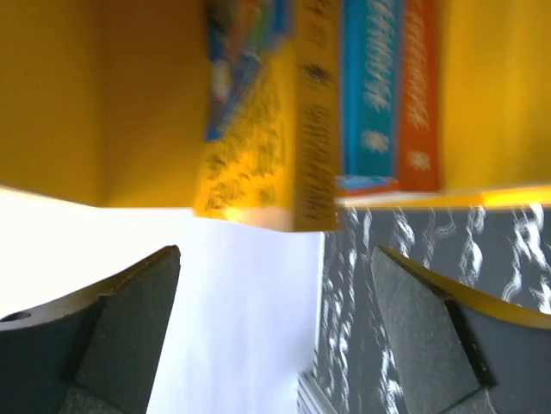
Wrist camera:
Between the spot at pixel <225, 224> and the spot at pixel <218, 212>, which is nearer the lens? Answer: the spot at pixel <218, 212>
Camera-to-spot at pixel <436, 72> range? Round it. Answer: 5 inches
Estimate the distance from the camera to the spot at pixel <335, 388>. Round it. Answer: 25 inches
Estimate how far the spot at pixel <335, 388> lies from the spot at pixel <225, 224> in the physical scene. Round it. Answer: 15 inches
